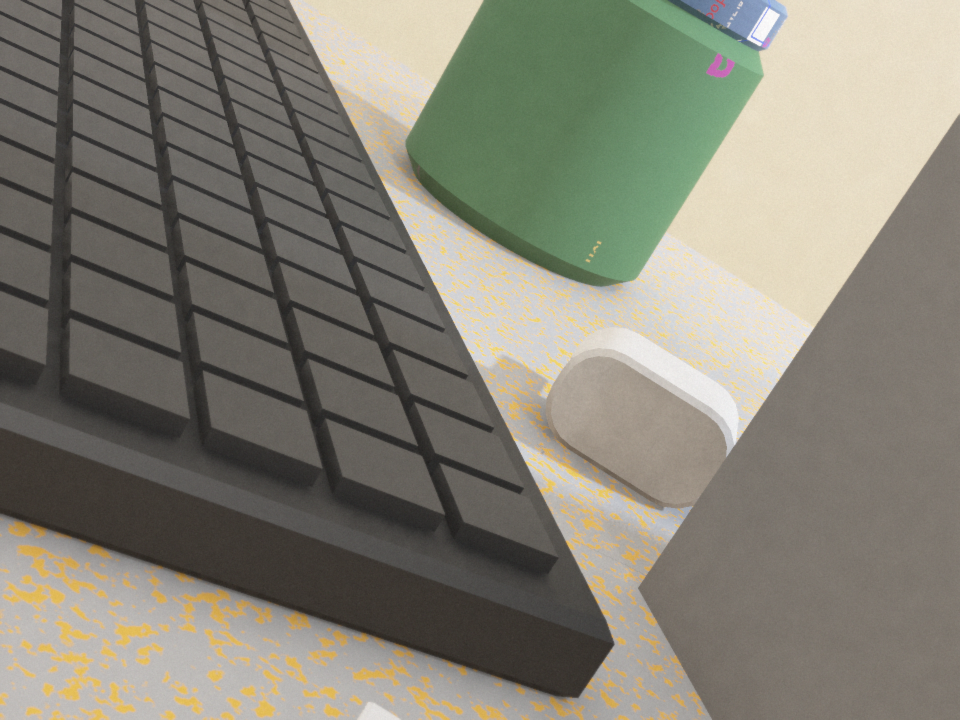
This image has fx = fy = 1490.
The distance from the camera to the charger at pixel (642,416) is 30.3 cm.
A string stretched from the spot at pixel (728,218) to the charger at pixel (642,416) would measure 329.1 cm.
Seen from the camera, the spot at pixel (728,218) lies further off than the spot at pixel (516,1) by about 310.4 cm.
Measured point to point, the spot at pixel (405,386) and the spot at pixel (122,347) are 5.7 cm apart.
The depth of the spot at pixel (405,386) is 24.1 cm.
